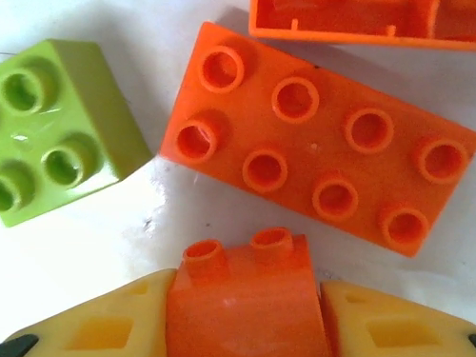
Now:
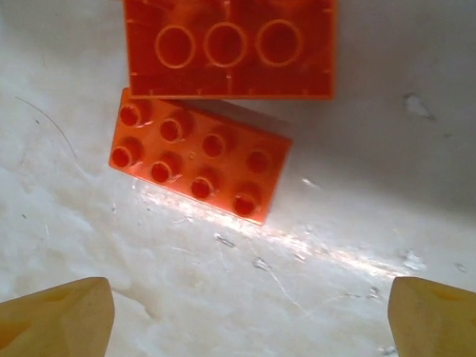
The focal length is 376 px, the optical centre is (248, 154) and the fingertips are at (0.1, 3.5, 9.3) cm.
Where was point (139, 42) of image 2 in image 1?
out of view
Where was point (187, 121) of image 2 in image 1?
[320, 86]
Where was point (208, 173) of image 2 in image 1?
[350, 176]
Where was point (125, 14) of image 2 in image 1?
out of view
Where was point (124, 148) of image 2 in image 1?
[202, 127]
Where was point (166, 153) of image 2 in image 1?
[278, 138]
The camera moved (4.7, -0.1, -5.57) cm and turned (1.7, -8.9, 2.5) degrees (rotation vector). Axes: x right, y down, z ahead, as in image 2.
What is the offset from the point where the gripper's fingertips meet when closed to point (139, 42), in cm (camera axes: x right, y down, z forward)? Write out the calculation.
In image 1: out of view, so can't triangulate
Depth by eye ≈ 11.6 cm
Right of the camera = (x - centre x) * depth / focal length = (139 - 248) * 11.6 / 376 = -3.4 cm
Down from the camera = (y - centre y) * depth / focal length = (42 - 154) * 11.6 / 376 = -3.5 cm
From the fingertips = (right, down, depth) - fingertips = (-3.4, -3.5, 11.6) - (0.1, 3.5, 9.3) = (-3.5, -7.0, 2.3) cm
If I closed now, would that point be between the fingertips? no
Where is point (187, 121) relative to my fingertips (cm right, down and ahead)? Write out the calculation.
In image 1: (320, 86)
Lens distortion: small
Without the rotation = (320, 86) rotated by (-1.7, 8.9, -2.5) degrees = (379, 90)
Disparity in x = 379 - 187 = 192 px
Pixels from centre = 379 - 248 = 131 px
Depth = (focal length * move right - pixels from centre * move ahead) / disparity = (376 * 4.7 - 131 * (-5.57)) / 192 = (1767.2 - (-729.67)) / 192 = 2496.87 / 192 = 13.0 cm
Right of the camera = (x - centre x) * depth / focal length = (187 - 248) * 13.0 / 376 = -2.1 cm
Down from the camera = (y - centre y) * depth / focal length = (121 - 154) * 13.0 / 376 = -1.1 cm
From the fingertips = (right, down, depth) - fingertips = (-2.1, -1.1, 13.0) - (0.1, 3.5, 9.3) = (-2.2, -4.6, 3.7) cm
If I closed now, would that point be between the fingertips? no
